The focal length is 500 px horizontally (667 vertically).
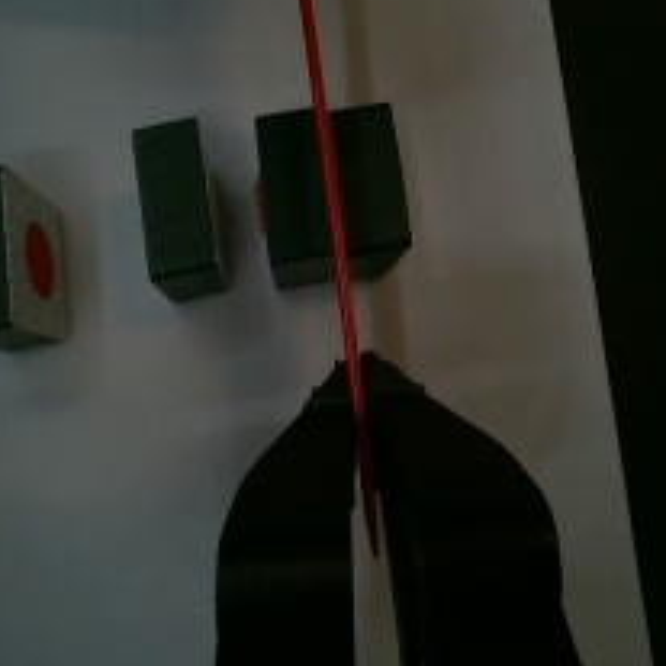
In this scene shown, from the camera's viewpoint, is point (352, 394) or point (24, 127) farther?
point (24, 127)

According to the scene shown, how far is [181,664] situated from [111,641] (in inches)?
0.87

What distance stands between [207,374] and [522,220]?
11.5 cm

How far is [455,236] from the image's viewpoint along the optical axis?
0.171m

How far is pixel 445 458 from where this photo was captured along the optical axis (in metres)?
0.088

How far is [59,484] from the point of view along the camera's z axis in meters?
0.158

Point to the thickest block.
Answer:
[326, 194]

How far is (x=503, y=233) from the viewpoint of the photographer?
0.172 metres

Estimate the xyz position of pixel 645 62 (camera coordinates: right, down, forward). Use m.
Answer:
(0.120, -0.078, 0.182)

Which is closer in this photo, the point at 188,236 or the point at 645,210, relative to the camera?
the point at 188,236

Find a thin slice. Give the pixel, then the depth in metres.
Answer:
(175,204), 0.132 metres

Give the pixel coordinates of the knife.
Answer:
[323, 156]

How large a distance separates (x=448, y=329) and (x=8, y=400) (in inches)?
5.65

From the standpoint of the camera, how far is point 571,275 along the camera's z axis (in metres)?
0.171

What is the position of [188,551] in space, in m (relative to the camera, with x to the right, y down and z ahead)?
(-0.045, 0.051, 0.157)

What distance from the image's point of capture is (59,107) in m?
0.169

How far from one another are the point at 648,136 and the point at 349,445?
158 millimetres

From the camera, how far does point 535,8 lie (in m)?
0.180

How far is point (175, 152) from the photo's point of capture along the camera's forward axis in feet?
0.437
